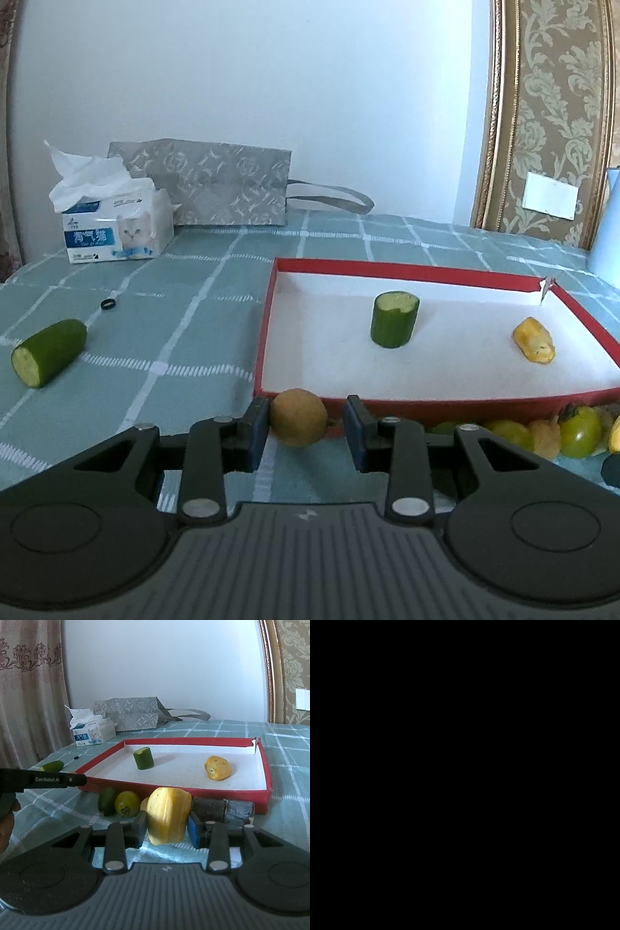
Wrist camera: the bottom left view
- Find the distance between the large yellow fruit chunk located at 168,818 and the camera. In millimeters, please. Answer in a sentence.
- Relative to the camera, the large yellow fruit chunk located at 168,818 sits at a depth of 121 mm.
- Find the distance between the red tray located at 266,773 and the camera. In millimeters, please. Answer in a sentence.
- Relative to the camera, the red tray located at 266,773 sits at a depth of 227 mm.
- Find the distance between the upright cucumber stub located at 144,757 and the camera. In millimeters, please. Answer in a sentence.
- Relative to the camera, the upright cucumber stub located at 144,757 sits at a depth of 332 mm.
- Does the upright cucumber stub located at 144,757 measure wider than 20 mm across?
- Yes.
